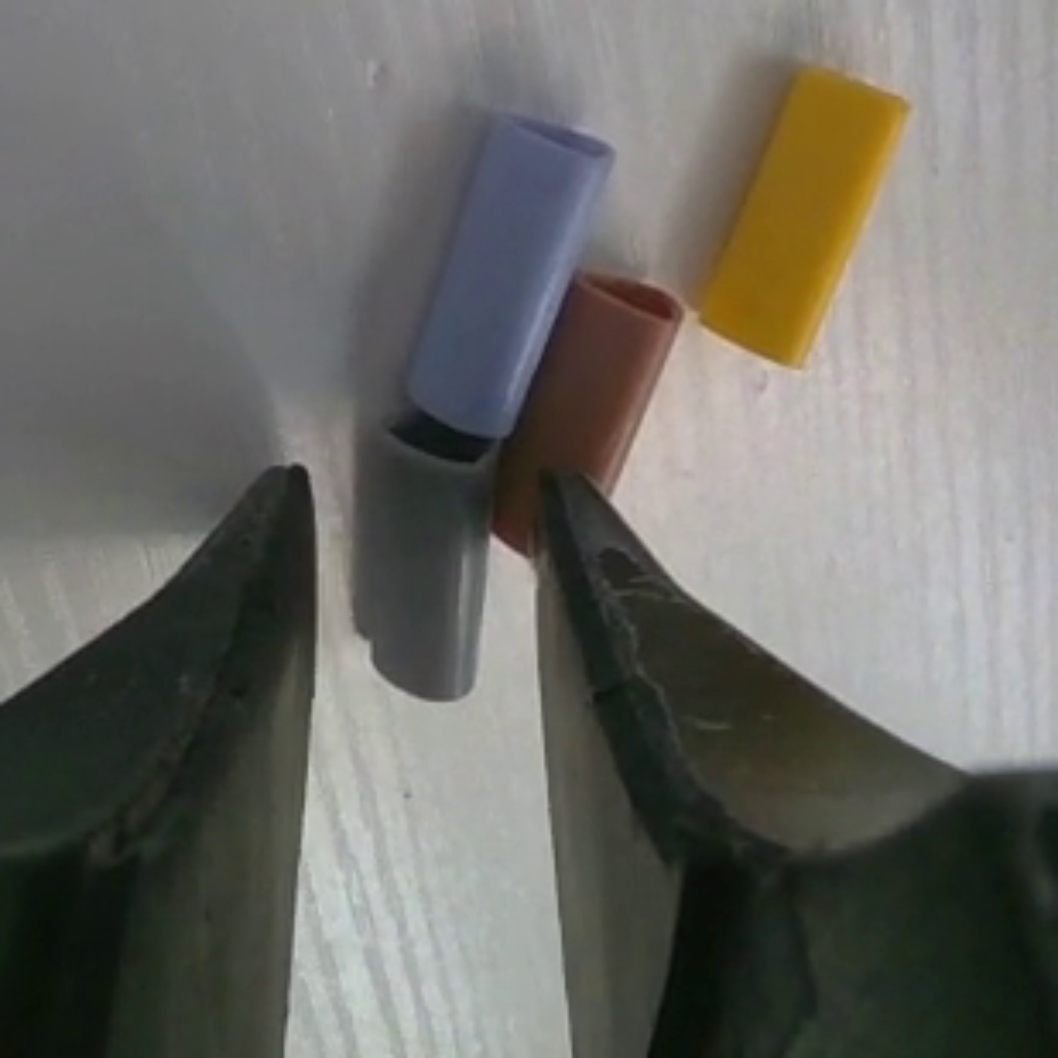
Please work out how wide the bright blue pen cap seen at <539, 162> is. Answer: 12mm, roughly.
